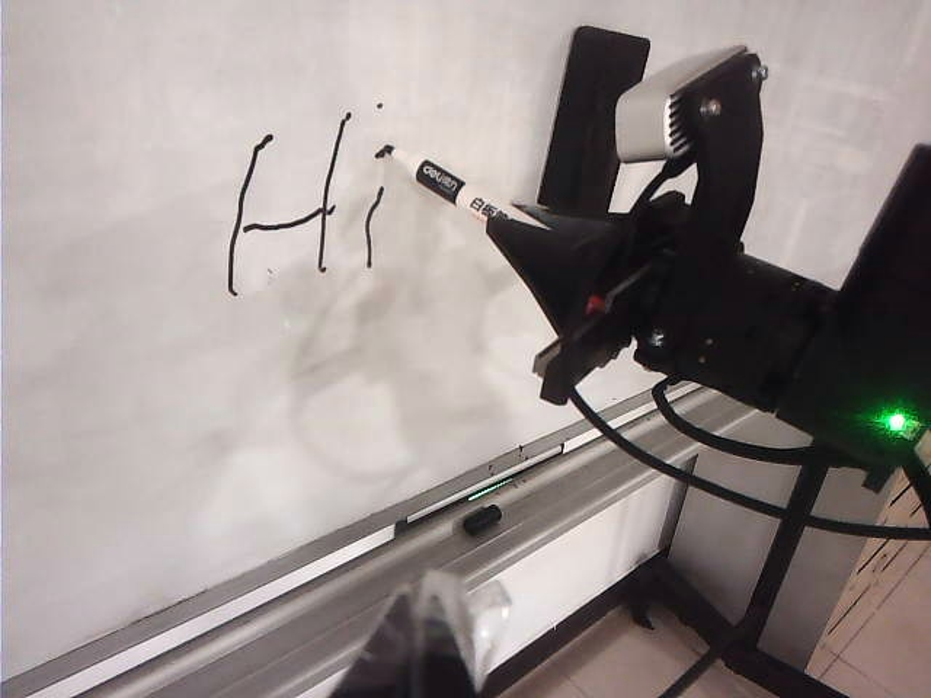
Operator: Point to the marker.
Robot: column 451, row 186
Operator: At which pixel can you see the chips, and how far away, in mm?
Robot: No chips in this image
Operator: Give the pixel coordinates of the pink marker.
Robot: Not in frame
